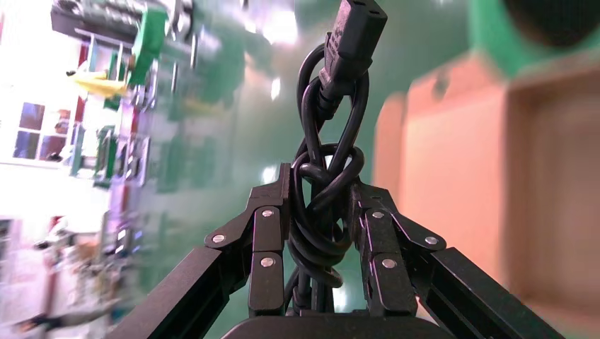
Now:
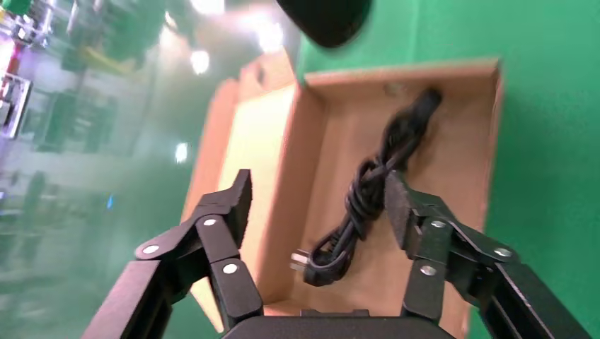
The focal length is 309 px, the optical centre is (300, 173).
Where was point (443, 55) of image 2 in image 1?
out of view
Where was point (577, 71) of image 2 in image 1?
out of view
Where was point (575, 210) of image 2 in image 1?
out of view
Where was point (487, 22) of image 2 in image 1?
out of view
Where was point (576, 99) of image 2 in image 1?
out of view
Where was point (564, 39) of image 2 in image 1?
out of view
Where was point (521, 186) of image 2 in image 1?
out of view
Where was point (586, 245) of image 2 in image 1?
out of view
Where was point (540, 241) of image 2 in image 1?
out of view
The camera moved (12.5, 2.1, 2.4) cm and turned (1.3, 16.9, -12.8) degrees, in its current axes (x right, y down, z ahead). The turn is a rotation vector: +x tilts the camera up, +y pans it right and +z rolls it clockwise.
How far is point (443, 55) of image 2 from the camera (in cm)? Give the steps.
Match in image 1: out of view, so can't triangulate
Estimated depth ≈ 33.1 cm
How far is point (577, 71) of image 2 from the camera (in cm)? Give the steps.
Match in image 1: out of view, so can't triangulate
Estimated depth ≈ 26.3 cm
